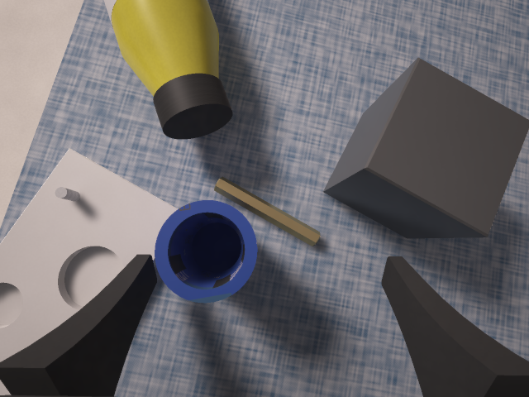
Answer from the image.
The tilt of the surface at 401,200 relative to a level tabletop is 90 deg.
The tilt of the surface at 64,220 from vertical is 90 deg.
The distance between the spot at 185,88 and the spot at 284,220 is 6.9 cm.
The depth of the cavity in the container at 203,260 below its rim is 4.2 cm.
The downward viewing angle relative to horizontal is 80 deg.
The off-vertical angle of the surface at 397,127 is 90 deg.
